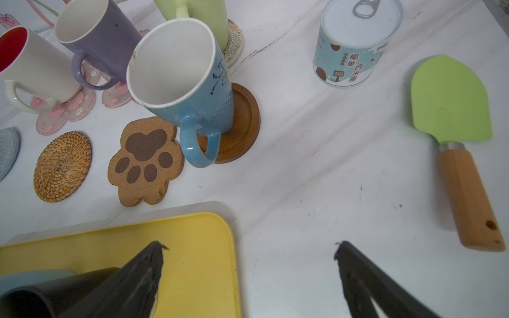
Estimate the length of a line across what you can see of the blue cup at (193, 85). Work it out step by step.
Real span: about 6.9 cm
Edges: (158, 116), (223, 60)
Apparent span = sqrt((223 - 158)^2 + (116 - 60)^2) = 86 px
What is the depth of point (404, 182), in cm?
18.5
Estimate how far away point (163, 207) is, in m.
0.23
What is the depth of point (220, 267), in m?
0.20
